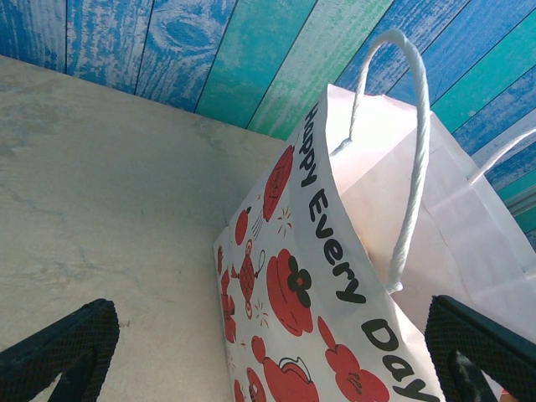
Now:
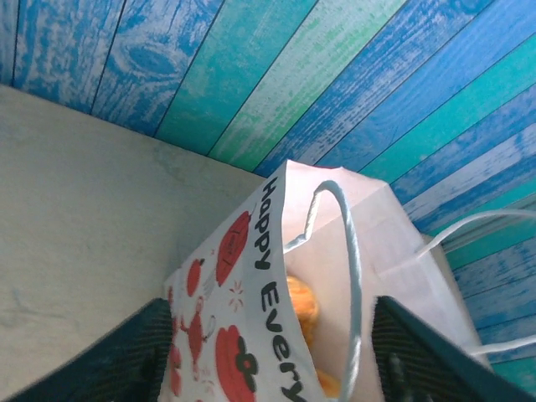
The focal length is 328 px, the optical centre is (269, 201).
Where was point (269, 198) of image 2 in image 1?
[311, 122]
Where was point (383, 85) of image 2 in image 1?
[422, 34]
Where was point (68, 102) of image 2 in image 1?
[114, 85]
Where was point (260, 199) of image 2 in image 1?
[303, 127]
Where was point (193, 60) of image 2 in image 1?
[226, 29]
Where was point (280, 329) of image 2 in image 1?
[330, 232]
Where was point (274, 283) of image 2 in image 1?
[322, 190]
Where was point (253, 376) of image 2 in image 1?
[306, 291]
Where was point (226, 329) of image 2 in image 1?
[276, 256]
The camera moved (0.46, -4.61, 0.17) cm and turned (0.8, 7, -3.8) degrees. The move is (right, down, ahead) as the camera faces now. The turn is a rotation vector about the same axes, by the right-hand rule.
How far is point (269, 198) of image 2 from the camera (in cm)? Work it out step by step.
In image 1: (311, 122)
Lens distortion: small
Without the rotation = (311, 122) rotated by (-0.8, -7, 3.8) degrees = (276, 129)
Parallax in y = 129 - 198 = -69 px
Pixels from centre = 129 - 201 = -72 px
Depth = (focal length · move down - pixels from centre · move ahead) / parallax = (328 · (-4.61) - (-72) · 0.17) / (-69) = (-1512.08 - (-12.24)) / (-69) = -1499.84 / (-69) = 21.7 cm
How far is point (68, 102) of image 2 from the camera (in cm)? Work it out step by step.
In image 1: (114, 85)
Lens distortion: small
Without the rotation = (114, 85) rotated by (-0.8, -7, 3.8) degrees = (71, 70)
Parallax in y = 70 - 102 = -32 px
Pixels from centre = 70 - 201 = -131 px
Depth = (focal length · move down - pixels from centre · move ahead) / parallax = (328 · (-4.61) - (-131) · 0.17) / (-32) = (-1512.08 - (-22.27)) / (-32) = -1489.81 / (-32) = 46.6 cm
